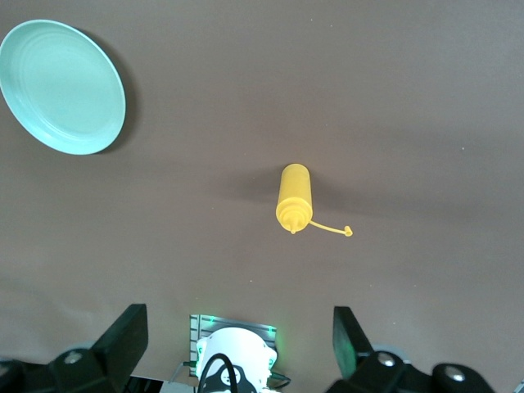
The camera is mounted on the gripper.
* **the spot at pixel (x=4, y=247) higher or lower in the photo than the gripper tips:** higher
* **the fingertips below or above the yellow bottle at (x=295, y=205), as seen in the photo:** below
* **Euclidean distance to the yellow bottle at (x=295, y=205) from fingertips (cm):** 25
